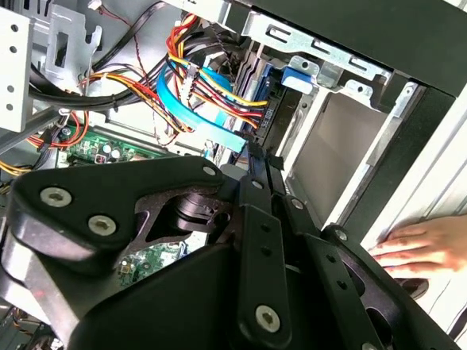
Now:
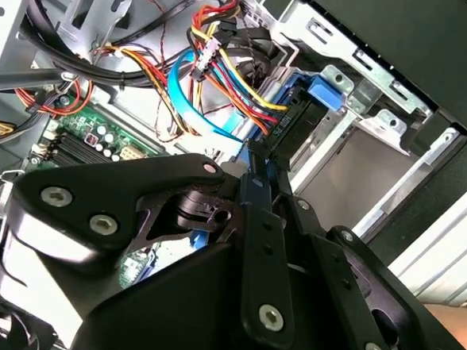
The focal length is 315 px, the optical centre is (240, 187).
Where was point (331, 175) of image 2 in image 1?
[322, 134]
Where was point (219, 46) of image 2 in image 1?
[198, 68]
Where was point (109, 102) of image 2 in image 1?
[105, 121]
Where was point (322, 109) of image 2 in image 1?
[297, 93]
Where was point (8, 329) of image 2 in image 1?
hidden
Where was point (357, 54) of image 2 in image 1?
[314, 44]
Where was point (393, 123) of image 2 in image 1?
[360, 89]
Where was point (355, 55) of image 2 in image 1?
[313, 45]
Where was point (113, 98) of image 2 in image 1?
[108, 116]
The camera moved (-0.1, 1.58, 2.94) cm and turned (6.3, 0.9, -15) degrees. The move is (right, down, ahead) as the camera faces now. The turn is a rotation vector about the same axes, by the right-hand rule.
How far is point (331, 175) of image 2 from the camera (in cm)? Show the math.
In image 1: (322, 134)
Lens distortion: small
With the camera's turn undone = (322, 134) rotated by (-6.3, -0.9, 15) degrees = (322, 191)
Shift in y = 191 - 175 = 16 px
Pixels from centre = 191 - 187 = 4 px
Depth = (focal length * move down - pixels from centre * move ahead) / shift = (315 * 1.58 - 4 * 2.94) / 16 = (497.7 - 11.76) / 16 = 485.94 / 16 = 30.4 cm
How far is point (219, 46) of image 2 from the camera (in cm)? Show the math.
In image 1: (198, 68)
Lens distortion: small
With the camera's turn undone = (198, 68) rotated by (-6.3, -0.9, 15) degrees = (221, 99)
Shift in y = 99 - 46 = 53 px
Pixels from centre = 99 - 187 = -88 px
Depth = (focal length * move down - pixels from centre * move ahead) / shift = (315 * 1.58 - (-88) * 2.94) / 53 = (497.7 - (-258.72)) / 53 = 756.42 / 53 = 14.3 cm
